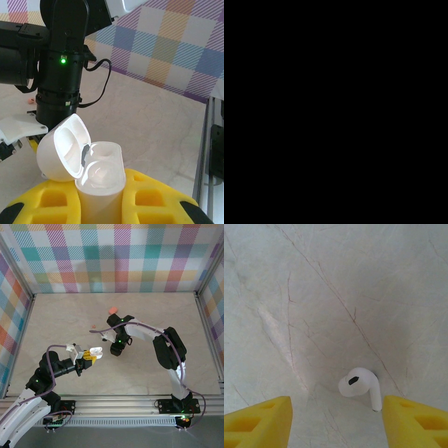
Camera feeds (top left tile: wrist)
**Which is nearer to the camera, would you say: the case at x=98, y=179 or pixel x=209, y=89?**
The case at x=98, y=179

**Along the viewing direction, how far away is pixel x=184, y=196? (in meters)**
About 0.066 meters

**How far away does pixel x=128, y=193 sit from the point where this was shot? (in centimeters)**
About 6.7 centimeters

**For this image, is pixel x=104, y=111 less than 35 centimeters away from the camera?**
No

